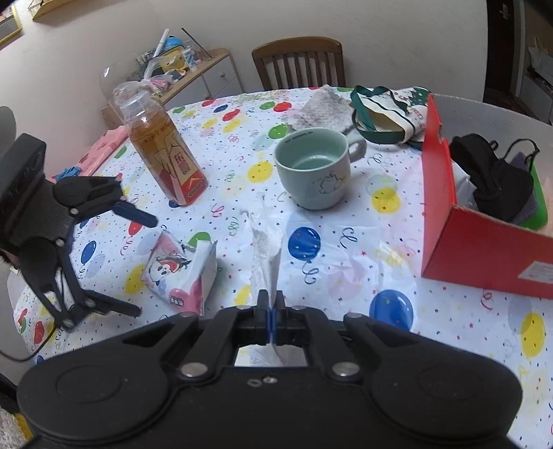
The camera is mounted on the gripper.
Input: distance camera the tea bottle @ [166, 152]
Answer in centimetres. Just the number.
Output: 32.2
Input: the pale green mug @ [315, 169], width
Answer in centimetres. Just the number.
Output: 8.1
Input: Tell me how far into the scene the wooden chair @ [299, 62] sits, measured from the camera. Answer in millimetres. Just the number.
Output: 1032
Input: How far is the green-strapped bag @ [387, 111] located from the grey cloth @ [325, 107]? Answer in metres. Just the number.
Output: 0.112
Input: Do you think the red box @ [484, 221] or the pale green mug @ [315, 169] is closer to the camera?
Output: red box
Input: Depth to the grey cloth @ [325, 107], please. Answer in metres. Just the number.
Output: 0.407
